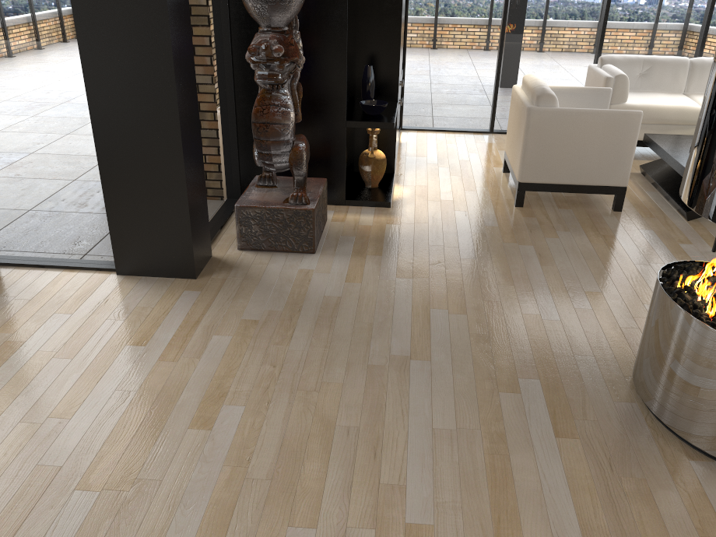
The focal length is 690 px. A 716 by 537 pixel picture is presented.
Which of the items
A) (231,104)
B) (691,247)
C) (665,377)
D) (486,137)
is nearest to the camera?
(665,377)

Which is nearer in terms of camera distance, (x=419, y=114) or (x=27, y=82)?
(x=27, y=82)

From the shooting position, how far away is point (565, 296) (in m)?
3.98

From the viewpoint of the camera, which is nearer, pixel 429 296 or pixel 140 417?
pixel 140 417

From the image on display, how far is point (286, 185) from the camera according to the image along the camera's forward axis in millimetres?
4774

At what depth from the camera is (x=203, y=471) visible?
2.53m

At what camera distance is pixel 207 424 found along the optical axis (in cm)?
280

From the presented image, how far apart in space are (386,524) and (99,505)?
102 cm

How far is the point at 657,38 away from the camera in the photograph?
7.17 meters

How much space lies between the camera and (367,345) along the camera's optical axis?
3423 millimetres

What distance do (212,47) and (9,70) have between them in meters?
1.33

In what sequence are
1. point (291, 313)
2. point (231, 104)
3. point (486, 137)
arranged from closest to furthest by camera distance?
point (291, 313) < point (231, 104) < point (486, 137)

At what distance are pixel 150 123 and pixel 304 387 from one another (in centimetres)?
170

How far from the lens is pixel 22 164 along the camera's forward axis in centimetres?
400

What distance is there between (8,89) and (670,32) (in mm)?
6162

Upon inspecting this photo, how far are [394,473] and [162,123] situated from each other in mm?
2272

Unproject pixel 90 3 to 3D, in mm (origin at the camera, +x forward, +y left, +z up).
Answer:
(3521, 1317, 1297)

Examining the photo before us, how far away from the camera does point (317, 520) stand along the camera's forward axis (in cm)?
231

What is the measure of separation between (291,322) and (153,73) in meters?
1.46

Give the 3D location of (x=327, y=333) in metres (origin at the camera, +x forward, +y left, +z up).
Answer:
(3.52, 0.16, -0.34)

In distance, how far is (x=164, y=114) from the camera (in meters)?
3.71

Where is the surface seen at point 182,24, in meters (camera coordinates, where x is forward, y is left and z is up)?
(3.72, 0.92, 1.27)

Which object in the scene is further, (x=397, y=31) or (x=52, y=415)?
(x=397, y=31)
